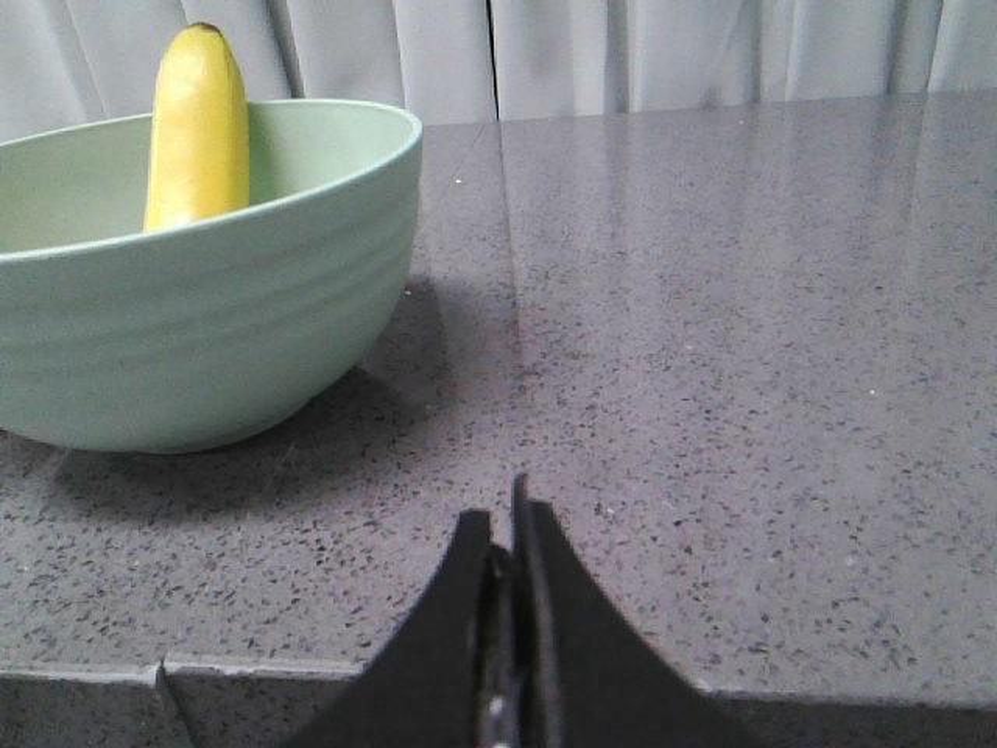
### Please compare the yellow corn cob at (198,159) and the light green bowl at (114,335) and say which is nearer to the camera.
the light green bowl

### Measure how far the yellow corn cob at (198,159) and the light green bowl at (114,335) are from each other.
5.3 inches

